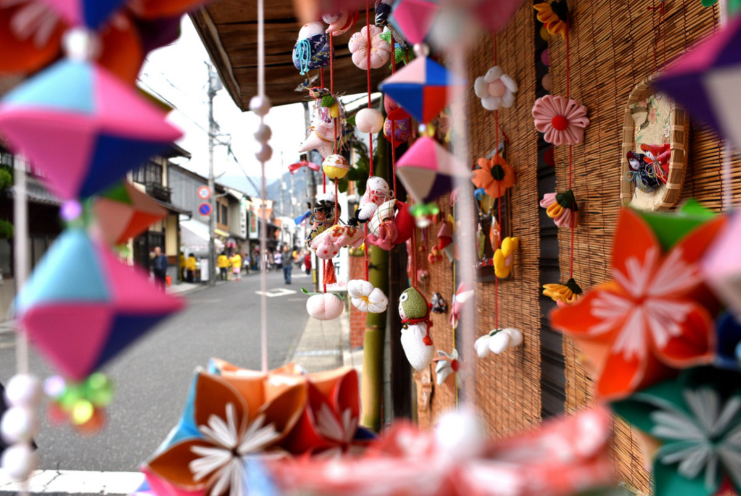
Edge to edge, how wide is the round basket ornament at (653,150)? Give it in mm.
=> 116
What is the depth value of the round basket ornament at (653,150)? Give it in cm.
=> 99.1
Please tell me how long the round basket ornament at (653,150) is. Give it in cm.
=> 24.0
